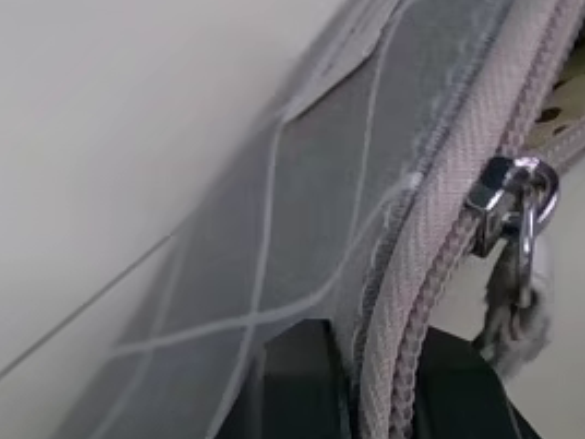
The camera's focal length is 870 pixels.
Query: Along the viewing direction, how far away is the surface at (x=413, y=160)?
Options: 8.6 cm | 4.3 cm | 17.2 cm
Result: 8.6 cm
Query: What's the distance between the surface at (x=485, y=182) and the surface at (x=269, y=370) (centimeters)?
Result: 2.7 cm
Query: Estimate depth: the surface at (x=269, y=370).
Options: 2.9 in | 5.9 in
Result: 2.9 in
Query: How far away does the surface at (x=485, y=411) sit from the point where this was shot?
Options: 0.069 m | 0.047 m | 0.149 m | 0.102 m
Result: 0.069 m
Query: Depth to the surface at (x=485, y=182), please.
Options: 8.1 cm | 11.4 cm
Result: 8.1 cm
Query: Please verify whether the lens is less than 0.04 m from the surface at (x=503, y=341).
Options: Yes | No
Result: No
